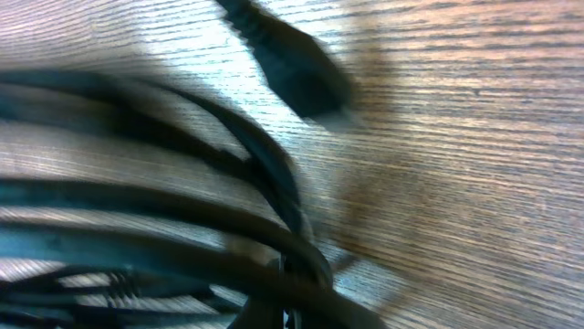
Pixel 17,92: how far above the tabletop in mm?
0 mm
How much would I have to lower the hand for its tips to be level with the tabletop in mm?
21 mm
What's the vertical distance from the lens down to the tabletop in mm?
98 mm
